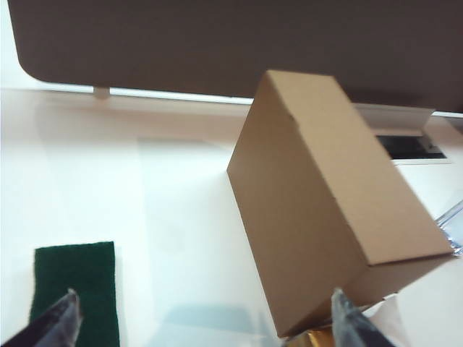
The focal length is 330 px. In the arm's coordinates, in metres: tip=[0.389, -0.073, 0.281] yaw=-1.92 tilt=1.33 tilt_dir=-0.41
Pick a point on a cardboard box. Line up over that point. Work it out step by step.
Cardboard box: pixel (333, 218)
Where the gripper would land: below the picture
Gap right in the picture ~ 0.108 m
Gap up in the picture ~ 0.122 m
Picture right, in the arm's axes = (cos(yaw), sin(yaw)) = (cos(-1.92), sin(-1.92)) = (-0.342, -0.940)
Picture up, in the arm's axes = (-sin(yaw), cos(yaw)) = (0.940, -0.342)
Move = gap right * picture right + gap up * picture up = 0.108 * (-0.342, -0.940) + 0.122 * (0.940, -0.342) = (0.078, -0.143) m
Goal = tip + move = (0.389, -0.073) + (0.078, -0.143) = (0.467, -0.216) m
Distance to move = sqrt(0.078**2 + (-0.143)**2) = 0.163 m
Lined up before the move (within 0.02 m)? 0.163 >= 0.02, so no
